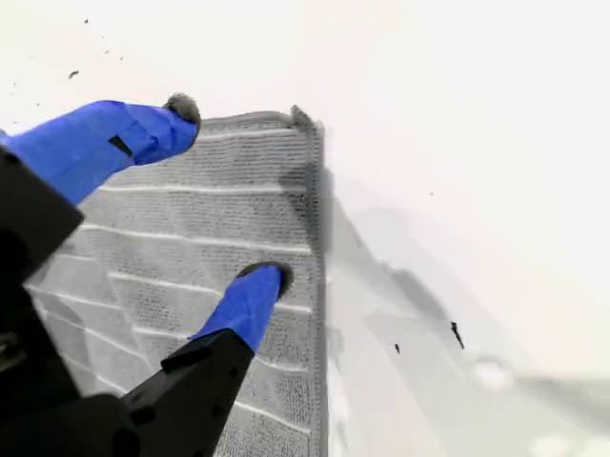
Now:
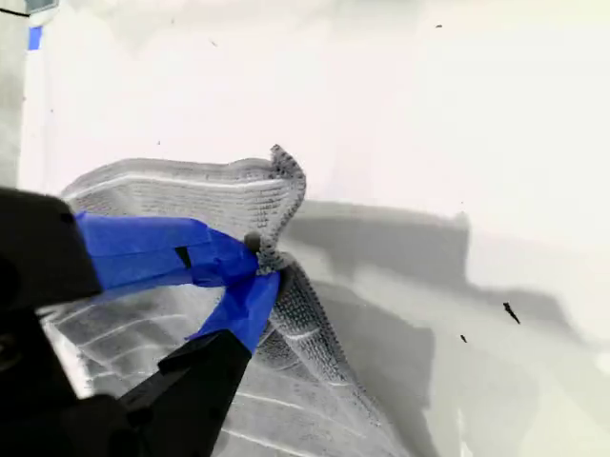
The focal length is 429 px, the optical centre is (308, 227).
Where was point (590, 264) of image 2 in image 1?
[563, 303]
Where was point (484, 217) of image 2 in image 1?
[456, 218]
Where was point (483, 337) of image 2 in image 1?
[418, 352]
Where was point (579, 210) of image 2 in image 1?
[568, 238]
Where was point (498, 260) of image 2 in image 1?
[457, 272]
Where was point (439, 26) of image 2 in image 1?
out of view
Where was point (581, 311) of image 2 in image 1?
[536, 354]
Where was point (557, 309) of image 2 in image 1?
[509, 344]
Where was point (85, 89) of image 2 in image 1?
out of view
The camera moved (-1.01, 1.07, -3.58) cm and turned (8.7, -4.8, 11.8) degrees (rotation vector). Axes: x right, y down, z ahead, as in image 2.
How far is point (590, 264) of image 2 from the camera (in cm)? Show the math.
Same point in image 1: (563, 303)
Lens distortion: small
With the camera's turn undone = (563, 303) rotated by (-8.7, 4.8, -11.8) degrees = (642, 315)
Shift in x = 642 - 590 = 52 px
Pixels from centre = 642 - 308 = 334 px
Depth = (focal length * move right - pixels from centre * move ahead) / shift = (429 * (-1.01) - 334 * (-3.58)) / 52 = (-433.29 - (-1195.72)) / 52 = 762.43 / 52 = 14.7 cm
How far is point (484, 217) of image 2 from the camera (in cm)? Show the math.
Same point in image 1: (456, 218)
Lens distortion: small
With the camera's turn undone = (456, 218) rotated by (-8.7, 4.8, -11.8) degrees = (499, 249)
Shift in y = 249 - 217 = 32 px
Pixels from centre = 249 - 227 = 22 px
Depth = (focal length * move down - pixels from centre * move ahead) / shift = (429 * 1.07 - 22 * (-3.58)) / 32 = (459.03 - (-78.76)) / 32 = 537.79 / 32 = 16.8 cm
